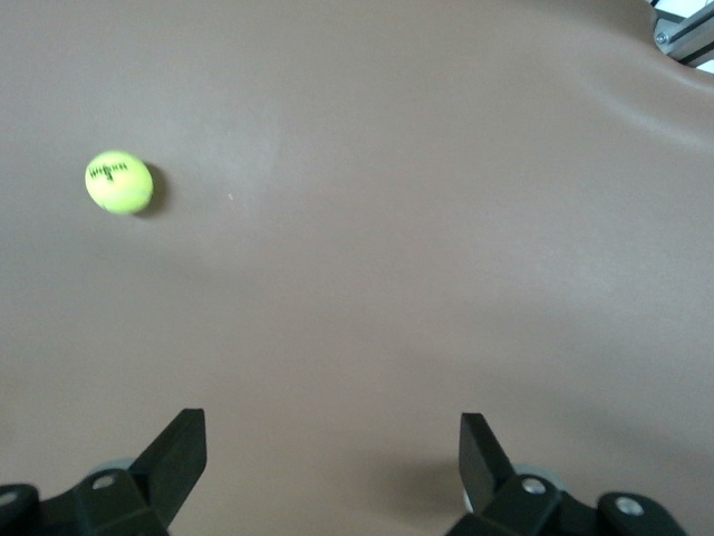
- How far from the camera would you say pixel (114,489) is?
[A] 11.1 centimeters
[B] 16.7 centimeters
- A
- how far away is pixel (63,120) from the camera in this shot
[A] 53.0 centimeters
[B] 28.0 centimeters
- A
- Depth to pixel (412,55), please.
[A] 50.6 centimeters
[B] 31.5 centimeters
- A
- What is the distance between the camera and pixel (539,227)?
[A] 20.2 centimeters
[B] 32.4 centimeters
[C] 51.9 centimeters
- C
